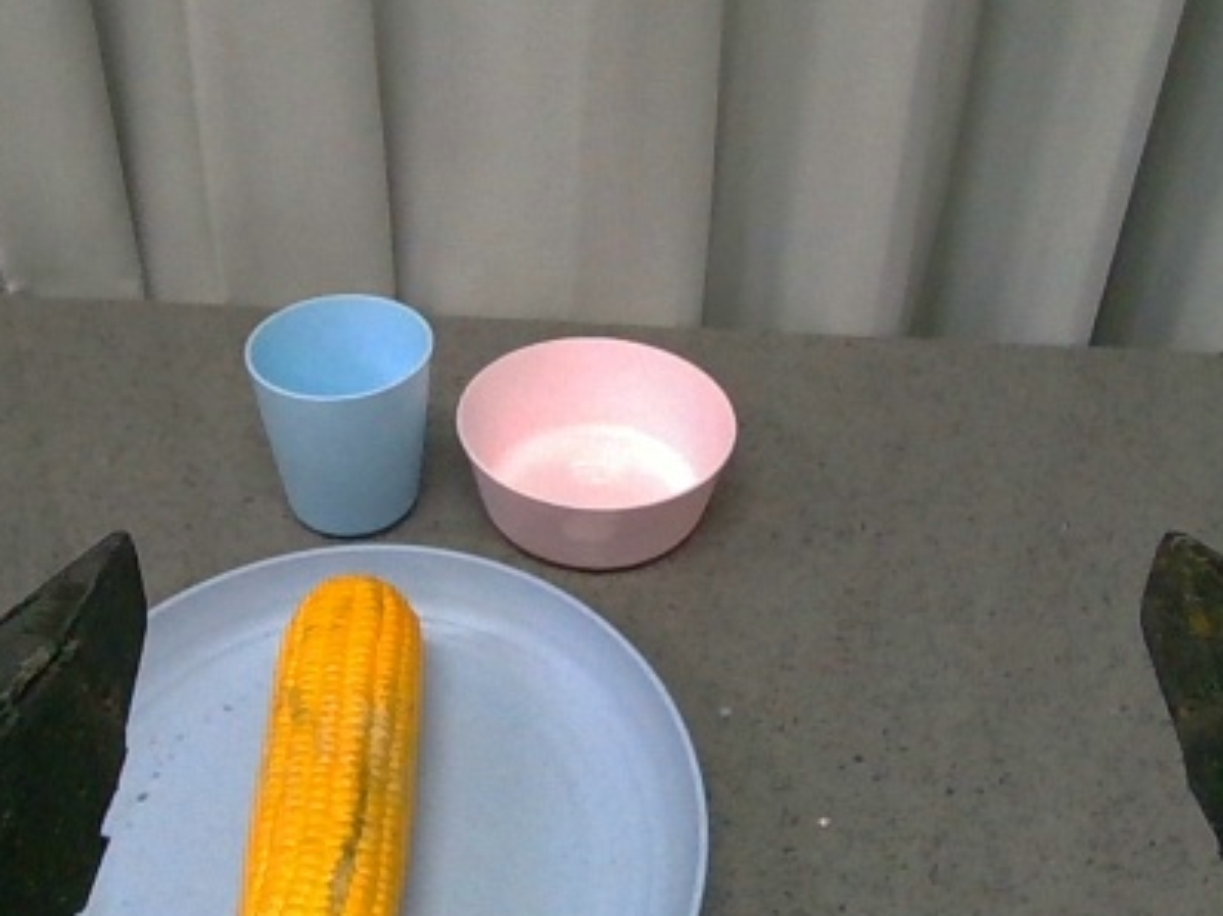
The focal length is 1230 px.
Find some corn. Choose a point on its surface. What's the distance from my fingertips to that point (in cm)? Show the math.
Where the fingertips would meet: pixel (615, 565), depth ≈ 10.0 cm
Corn: pixel (338, 773), depth ≈ 35.9 cm
Ahead = object depth - fingertip depth = 35.9 - 10.0 = 25.9 cm
Right of the fingertips ≈ -6.1 cm
Down from the fingertips ≈ 12.0 cm
Total distance = √(ahead² + right² + down²) = √(25.9² + (-6.1)² + 12.0²) = 29.2 cm
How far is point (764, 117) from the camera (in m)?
0.64
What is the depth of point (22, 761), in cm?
7.6
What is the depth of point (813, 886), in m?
0.38
